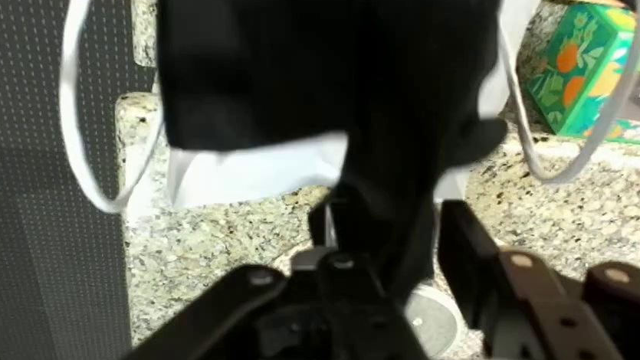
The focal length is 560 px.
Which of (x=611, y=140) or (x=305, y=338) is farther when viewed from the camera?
(x=611, y=140)

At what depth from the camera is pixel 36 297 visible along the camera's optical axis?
2.235 meters

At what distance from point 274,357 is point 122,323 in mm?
2508

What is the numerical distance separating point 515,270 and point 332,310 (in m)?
0.047

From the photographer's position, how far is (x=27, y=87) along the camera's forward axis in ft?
5.200

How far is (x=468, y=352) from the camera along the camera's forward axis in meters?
0.849

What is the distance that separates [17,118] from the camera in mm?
1649

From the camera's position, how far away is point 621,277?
122 millimetres

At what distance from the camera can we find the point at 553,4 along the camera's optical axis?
591mm

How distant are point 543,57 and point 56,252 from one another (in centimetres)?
193.5

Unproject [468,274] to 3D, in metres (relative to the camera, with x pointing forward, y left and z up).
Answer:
(0.148, -0.039, -0.025)

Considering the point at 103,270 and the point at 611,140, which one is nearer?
the point at 611,140

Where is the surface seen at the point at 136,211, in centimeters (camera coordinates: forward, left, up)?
(58.3, 19.3, -3.3)

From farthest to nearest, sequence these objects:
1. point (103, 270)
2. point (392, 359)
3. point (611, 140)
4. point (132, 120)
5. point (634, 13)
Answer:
point (103, 270), point (611, 140), point (634, 13), point (132, 120), point (392, 359)

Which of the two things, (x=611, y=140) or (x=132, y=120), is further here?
(x=611, y=140)

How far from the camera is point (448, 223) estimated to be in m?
0.164

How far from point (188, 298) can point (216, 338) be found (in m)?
0.629

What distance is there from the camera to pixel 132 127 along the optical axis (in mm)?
513

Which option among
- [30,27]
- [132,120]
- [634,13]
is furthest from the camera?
[30,27]

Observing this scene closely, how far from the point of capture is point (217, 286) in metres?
0.116

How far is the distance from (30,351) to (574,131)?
2616 mm

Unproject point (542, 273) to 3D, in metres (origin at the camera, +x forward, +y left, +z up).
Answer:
(0.125, -0.049, -0.021)

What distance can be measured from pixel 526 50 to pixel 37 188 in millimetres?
1694
